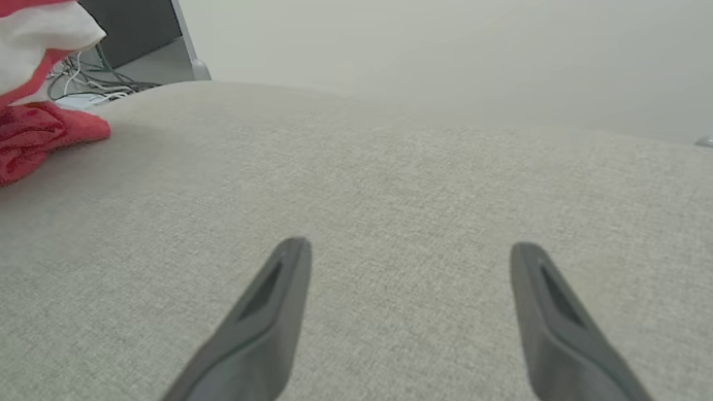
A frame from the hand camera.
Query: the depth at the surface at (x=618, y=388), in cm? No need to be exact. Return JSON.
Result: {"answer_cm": 7}
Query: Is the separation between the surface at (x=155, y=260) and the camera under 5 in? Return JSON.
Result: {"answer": false}
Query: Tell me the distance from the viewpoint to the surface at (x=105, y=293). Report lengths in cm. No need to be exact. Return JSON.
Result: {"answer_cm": 25}
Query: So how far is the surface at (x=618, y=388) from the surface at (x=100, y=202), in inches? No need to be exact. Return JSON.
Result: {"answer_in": 13}
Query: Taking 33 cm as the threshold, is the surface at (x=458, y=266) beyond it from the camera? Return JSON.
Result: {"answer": false}
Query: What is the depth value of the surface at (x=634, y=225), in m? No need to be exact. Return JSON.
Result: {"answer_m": 0.23}
